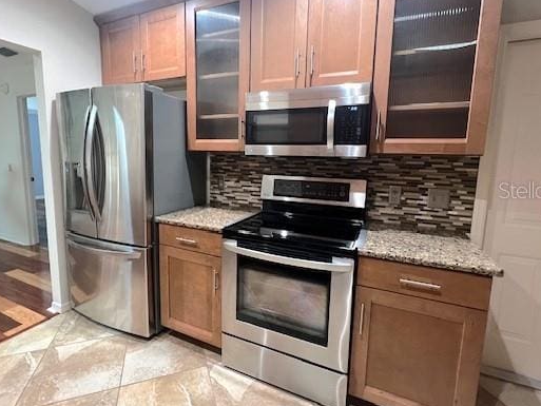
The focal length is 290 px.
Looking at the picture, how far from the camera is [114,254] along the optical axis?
6.60 ft

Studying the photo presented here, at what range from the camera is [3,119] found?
370 centimetres

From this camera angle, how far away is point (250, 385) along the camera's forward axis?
1750 mm

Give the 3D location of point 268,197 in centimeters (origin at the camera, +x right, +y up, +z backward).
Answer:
(-2, 4, -210)

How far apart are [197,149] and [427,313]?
170cm

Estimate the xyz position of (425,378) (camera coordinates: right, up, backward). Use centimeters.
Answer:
(72, -81, -141)

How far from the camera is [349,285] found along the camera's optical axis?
144cm

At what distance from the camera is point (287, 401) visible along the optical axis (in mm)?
1651

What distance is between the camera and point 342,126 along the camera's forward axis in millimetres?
1569

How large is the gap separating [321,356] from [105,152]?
5.96 feet

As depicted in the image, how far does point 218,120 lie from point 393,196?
129 centimetres

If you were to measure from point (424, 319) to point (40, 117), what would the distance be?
112 inches

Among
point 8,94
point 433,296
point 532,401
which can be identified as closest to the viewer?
point 433,296

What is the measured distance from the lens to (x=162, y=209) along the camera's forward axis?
6.64ft

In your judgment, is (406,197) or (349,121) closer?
(349,121)

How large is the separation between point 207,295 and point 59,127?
168cm

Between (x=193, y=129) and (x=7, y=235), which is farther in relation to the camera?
(x=7, y=235)

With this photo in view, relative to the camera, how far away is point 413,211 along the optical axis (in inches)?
72.6

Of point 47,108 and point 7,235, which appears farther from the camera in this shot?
point 7,235

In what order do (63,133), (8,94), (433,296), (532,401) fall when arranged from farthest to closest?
(8,94), (63,133), (532,401), (433,296)

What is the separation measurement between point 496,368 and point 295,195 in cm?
162

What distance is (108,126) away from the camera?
1.87 m

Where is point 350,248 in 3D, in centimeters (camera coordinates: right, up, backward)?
(38, -21, -142)
